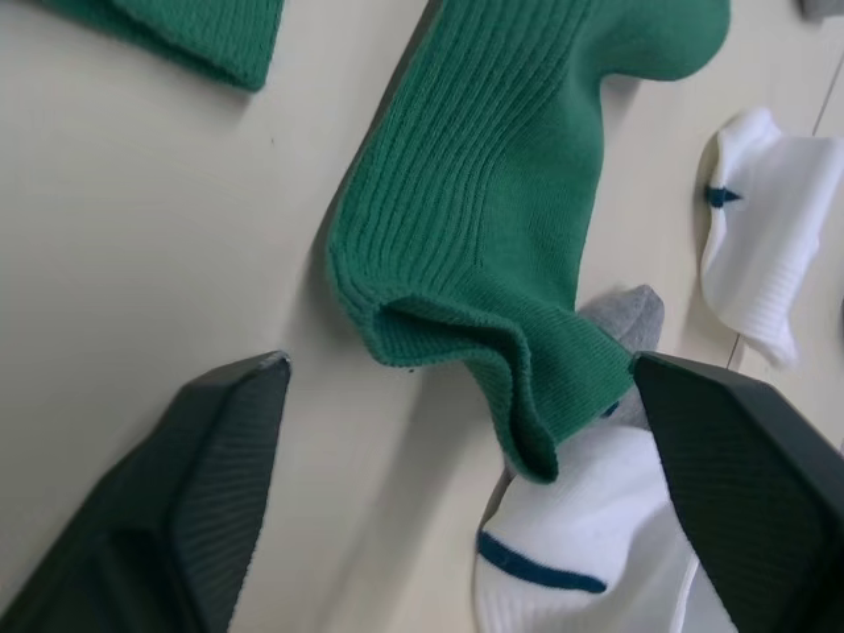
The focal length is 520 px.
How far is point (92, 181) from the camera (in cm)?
7.4
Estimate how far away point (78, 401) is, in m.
0.077
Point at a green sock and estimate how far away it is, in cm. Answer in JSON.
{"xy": [458, 231], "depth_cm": 12.0}
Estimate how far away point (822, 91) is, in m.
0.304
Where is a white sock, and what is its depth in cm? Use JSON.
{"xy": [587, 553], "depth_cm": 14.2}
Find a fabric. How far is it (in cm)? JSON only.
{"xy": [774, 181], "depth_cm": 22.1}
